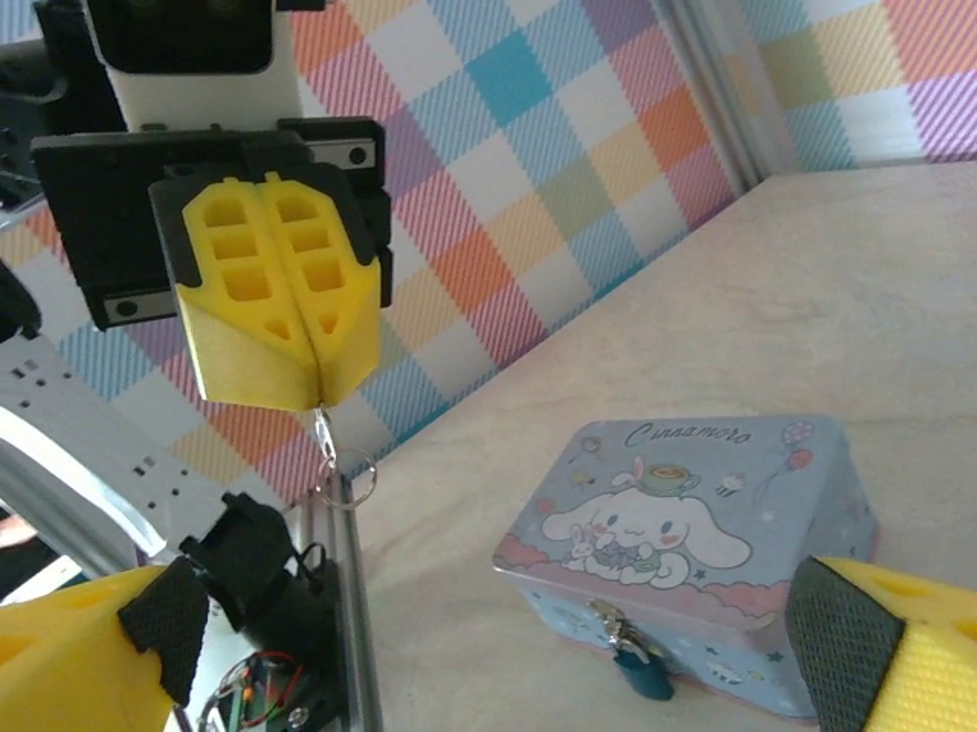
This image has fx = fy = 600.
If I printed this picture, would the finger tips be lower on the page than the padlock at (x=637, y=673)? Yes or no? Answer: No
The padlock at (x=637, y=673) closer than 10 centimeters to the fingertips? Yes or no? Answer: No
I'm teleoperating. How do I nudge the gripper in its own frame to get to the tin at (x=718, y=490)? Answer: 11.9 centimeters right, 11.9 centimeters down, 18.0 centimeters forward
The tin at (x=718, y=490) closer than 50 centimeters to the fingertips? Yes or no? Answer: Yes
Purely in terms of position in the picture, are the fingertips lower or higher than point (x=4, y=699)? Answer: Higher
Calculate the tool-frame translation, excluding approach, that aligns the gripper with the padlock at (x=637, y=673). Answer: 7.9 centimeters right, 20.6 centimeters down
